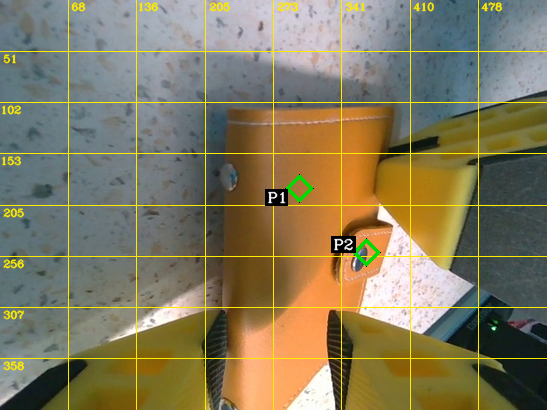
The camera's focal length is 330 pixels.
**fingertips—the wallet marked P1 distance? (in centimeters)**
Approx. 3.9 cm

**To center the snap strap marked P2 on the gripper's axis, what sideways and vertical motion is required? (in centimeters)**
3.2 cm right / 0.3 cm up

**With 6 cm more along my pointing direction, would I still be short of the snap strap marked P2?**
Nope

